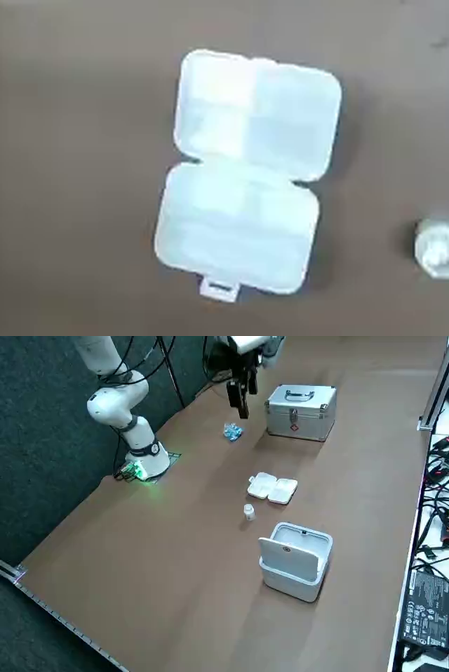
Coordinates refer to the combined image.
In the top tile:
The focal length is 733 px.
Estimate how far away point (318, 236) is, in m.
0.516
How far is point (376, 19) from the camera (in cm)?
47.9
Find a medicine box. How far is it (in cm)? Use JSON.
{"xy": [248, 191], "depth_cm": 50.8}
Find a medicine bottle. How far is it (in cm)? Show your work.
Position in the image: (440, 246)
Endpoints: (441, 220), (441, 280)
Span in the image = 280 - 220 = 60 px
Actual span ≈ 3.8 cm
Depth = focal length × actual span / span in the image = 733 × 3.8 / 60 = 46.4 cm
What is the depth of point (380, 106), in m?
0.489
